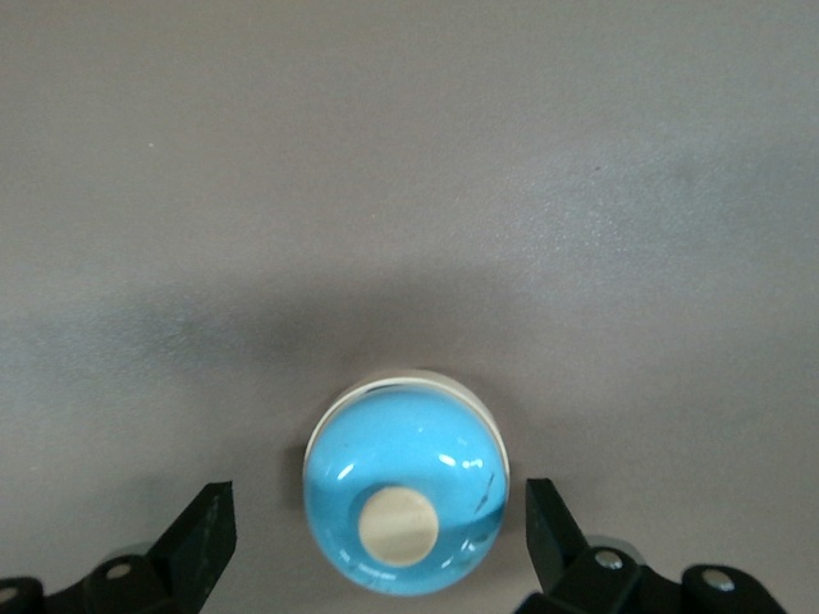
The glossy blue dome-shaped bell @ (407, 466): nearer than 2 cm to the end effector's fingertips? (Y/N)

N

